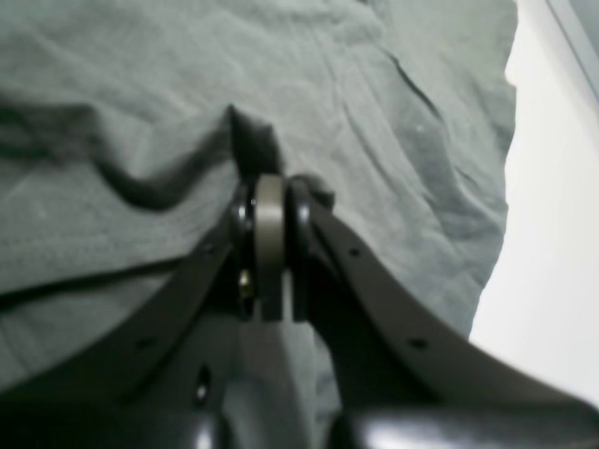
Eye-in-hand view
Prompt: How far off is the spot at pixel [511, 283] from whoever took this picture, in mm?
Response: 246 millimeters.

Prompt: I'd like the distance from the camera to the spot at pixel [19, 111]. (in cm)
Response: 10.6 centimeters.

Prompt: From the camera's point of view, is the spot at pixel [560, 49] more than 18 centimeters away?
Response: Yep.

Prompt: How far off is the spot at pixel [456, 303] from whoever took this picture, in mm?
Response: 209 millimeters.

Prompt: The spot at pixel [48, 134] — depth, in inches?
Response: 4.3 inches.

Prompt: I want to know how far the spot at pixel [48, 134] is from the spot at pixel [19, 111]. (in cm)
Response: 1.1 centimeters.

